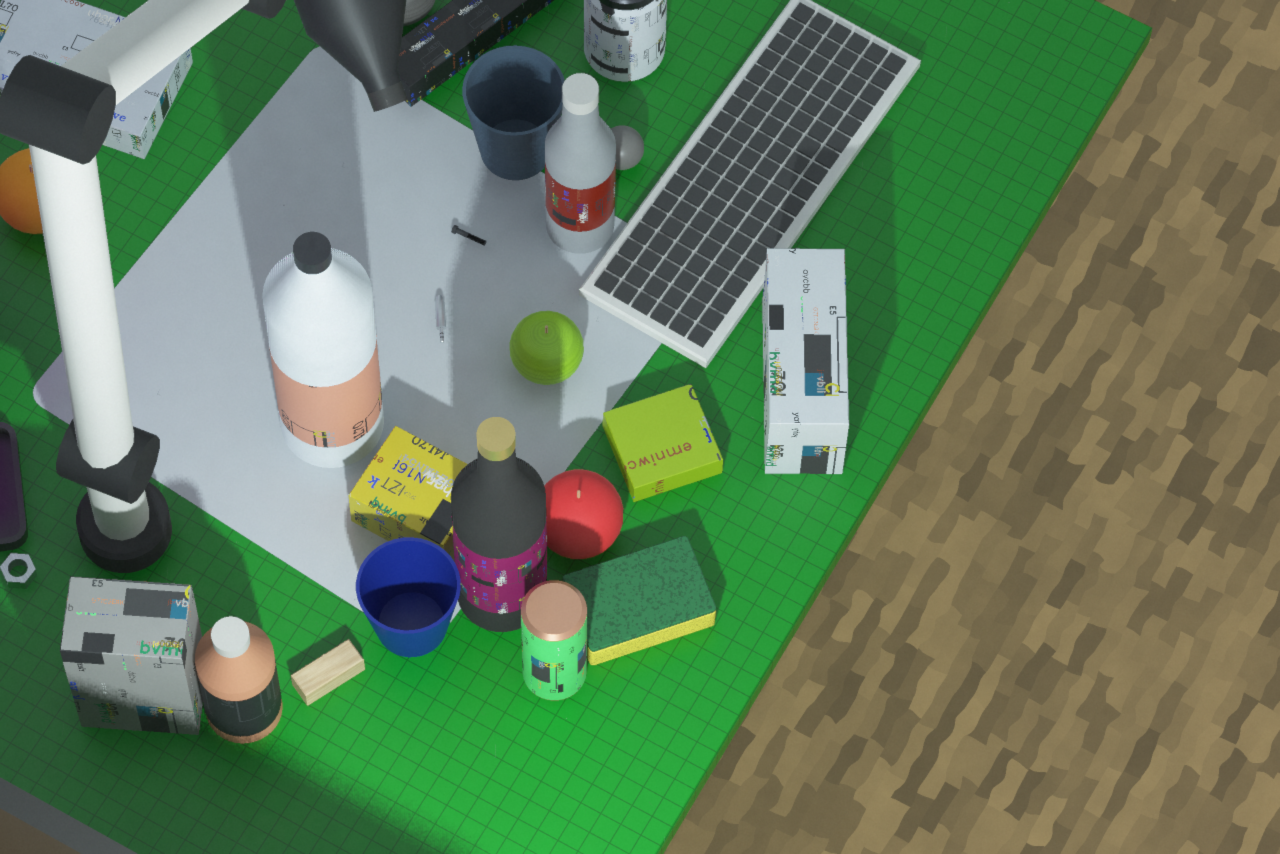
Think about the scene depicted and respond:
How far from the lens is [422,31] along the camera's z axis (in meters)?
3.687

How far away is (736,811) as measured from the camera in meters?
4.242

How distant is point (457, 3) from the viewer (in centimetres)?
370.0

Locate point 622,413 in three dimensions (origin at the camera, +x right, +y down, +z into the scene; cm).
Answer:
(-1.5, -1.1, 353.6)

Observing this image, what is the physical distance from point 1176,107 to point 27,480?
159.7 cm

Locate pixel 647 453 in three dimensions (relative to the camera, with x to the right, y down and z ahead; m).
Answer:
(0.006, 0.022, 3.520)

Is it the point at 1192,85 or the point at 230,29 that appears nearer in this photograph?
the point at 230,29

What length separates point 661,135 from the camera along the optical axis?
3.687m

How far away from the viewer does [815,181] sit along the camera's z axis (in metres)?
3.649

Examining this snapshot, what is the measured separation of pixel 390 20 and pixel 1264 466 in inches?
54.37

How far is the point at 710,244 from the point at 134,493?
0.572 metres

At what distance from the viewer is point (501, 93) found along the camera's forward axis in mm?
3652

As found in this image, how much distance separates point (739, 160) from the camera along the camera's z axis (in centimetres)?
365.7

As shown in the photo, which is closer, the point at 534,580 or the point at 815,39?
the point at 534,580

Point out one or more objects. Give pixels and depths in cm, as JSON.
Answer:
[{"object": "plug", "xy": [440, 316], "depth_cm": 359.5}]

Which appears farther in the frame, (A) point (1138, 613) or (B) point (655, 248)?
(A) point (1138, 613)

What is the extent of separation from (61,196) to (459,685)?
25.77 inches

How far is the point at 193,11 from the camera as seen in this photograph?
304.0cm
